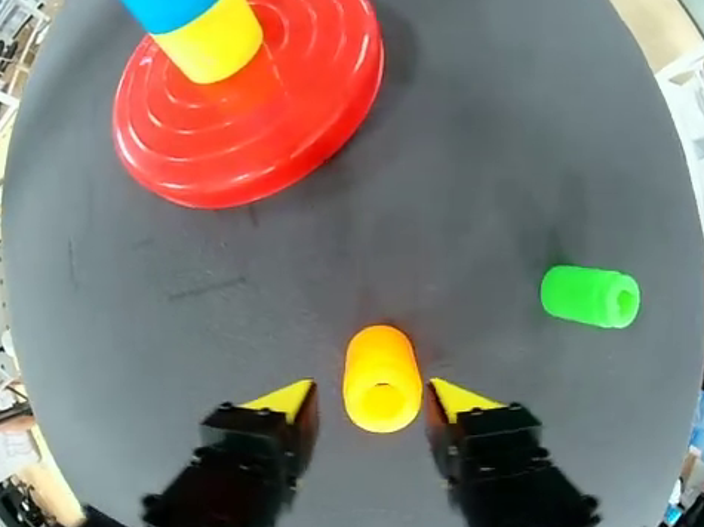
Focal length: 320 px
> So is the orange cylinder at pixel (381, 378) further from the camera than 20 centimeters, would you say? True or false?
false
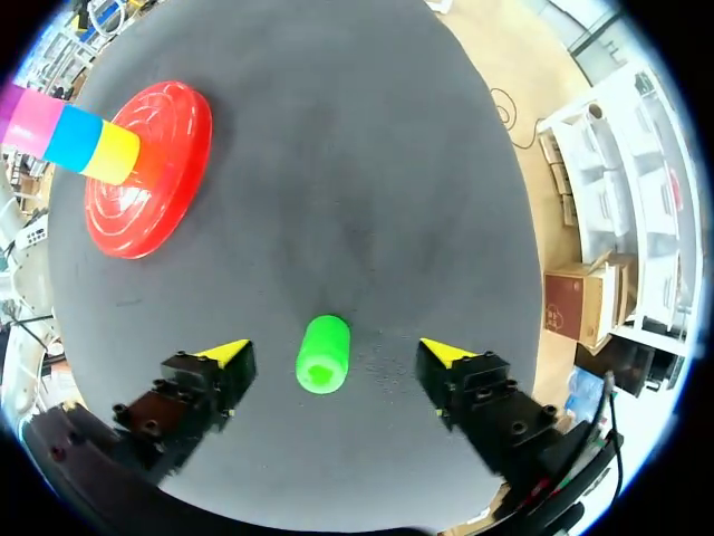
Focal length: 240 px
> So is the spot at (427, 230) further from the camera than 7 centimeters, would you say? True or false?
true
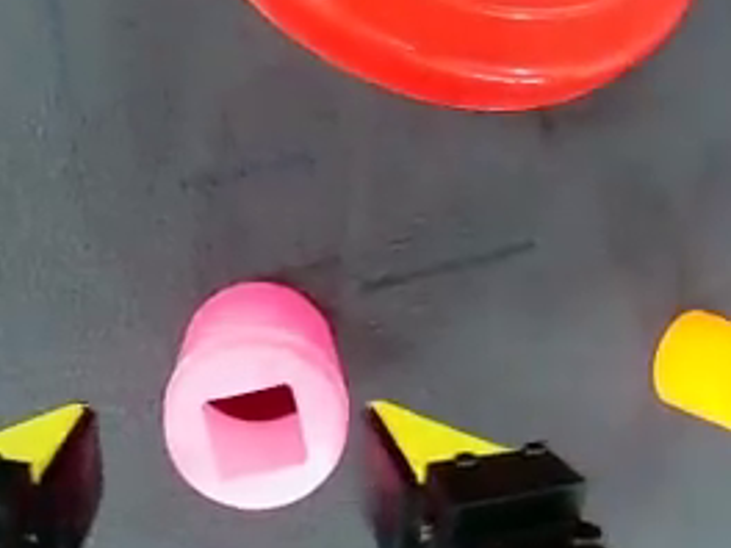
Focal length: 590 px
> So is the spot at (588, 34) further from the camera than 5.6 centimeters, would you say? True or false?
true
